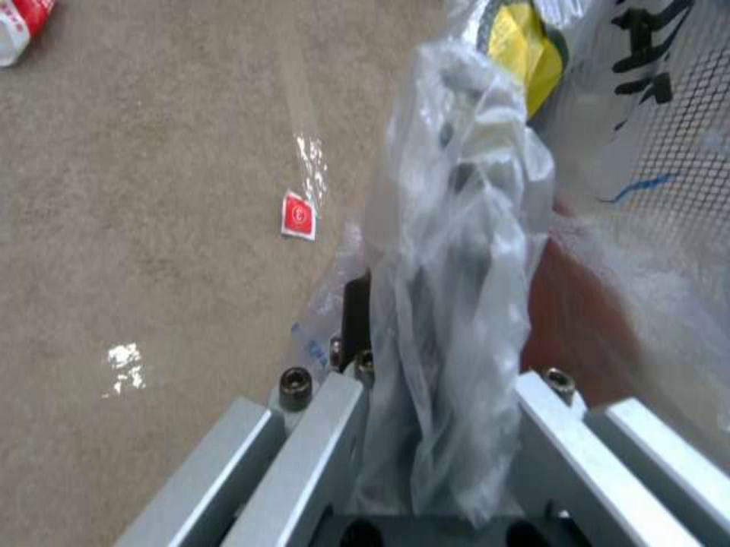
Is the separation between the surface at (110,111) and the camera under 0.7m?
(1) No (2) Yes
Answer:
(2)
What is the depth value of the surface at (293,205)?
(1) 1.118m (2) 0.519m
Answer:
(2)
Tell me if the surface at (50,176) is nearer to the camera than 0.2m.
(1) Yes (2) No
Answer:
(2)
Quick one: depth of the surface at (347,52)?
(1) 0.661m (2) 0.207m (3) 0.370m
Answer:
(1)
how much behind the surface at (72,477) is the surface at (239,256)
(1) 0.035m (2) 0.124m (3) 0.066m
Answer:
(2)
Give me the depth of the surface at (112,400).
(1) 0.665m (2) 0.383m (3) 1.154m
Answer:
(2)
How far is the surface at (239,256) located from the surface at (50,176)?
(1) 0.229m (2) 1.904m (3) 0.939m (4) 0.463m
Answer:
(1)
